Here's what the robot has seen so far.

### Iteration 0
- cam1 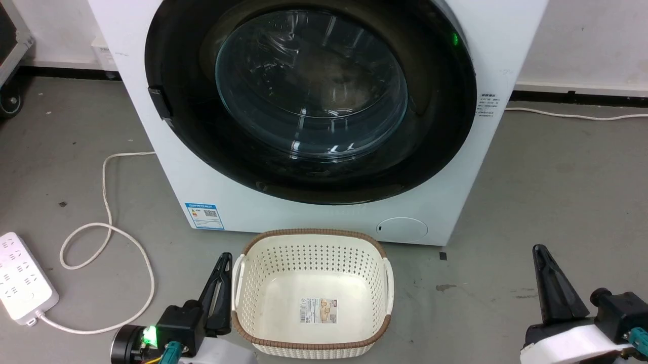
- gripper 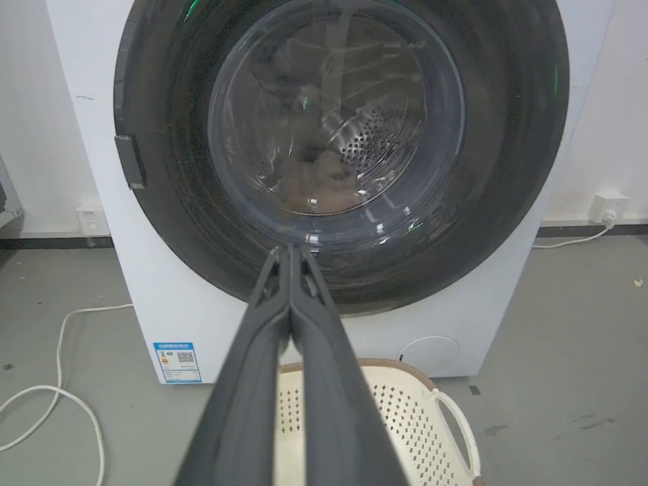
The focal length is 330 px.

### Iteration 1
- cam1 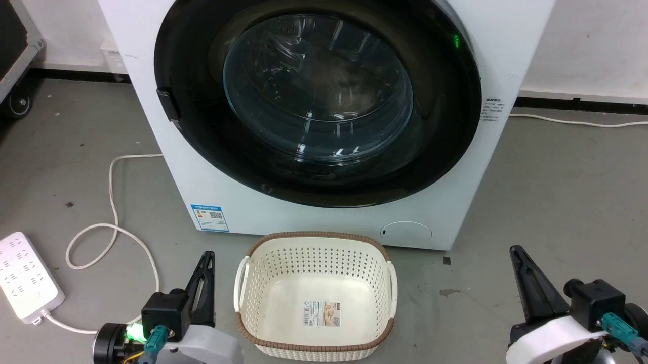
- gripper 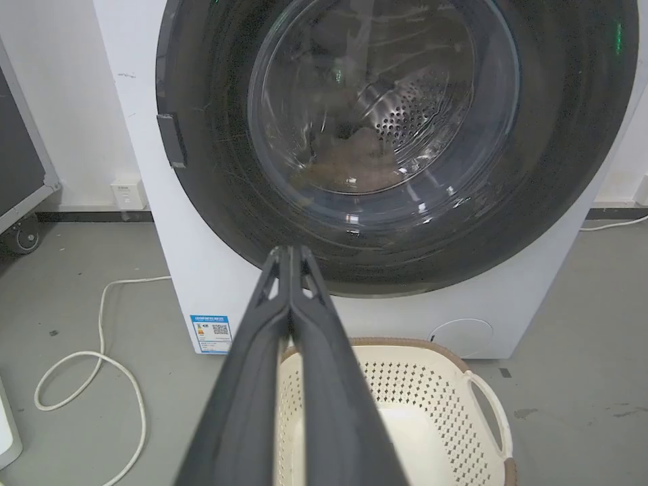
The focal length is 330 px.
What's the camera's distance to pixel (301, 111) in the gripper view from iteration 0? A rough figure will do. 0.42 metres
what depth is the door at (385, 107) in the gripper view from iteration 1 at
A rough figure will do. 0.42 metres
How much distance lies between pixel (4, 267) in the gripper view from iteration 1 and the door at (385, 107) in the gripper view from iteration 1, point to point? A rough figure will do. 1.19 metres
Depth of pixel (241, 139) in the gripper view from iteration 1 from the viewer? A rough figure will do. 0.40 metres
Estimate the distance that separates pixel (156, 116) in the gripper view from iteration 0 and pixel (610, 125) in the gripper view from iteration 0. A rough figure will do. 1.23 metres
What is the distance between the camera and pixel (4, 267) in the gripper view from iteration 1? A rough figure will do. 0.91 metres
